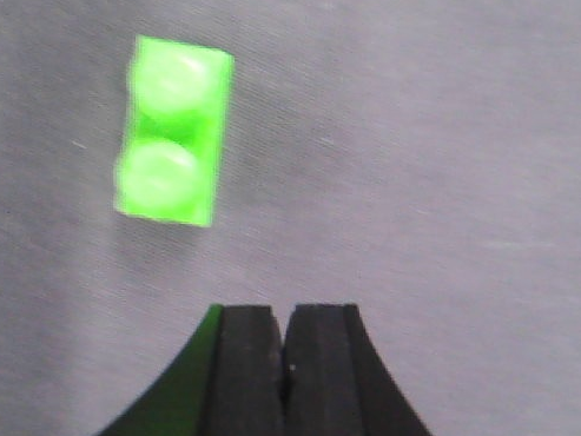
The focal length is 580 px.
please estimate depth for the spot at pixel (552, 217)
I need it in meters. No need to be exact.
0.25
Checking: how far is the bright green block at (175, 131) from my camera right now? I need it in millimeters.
208
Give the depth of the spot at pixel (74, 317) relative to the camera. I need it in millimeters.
247
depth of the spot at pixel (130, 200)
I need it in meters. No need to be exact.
0.20
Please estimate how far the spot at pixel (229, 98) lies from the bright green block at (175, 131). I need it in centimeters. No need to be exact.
4
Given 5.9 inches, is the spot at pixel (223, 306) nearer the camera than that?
Yes.
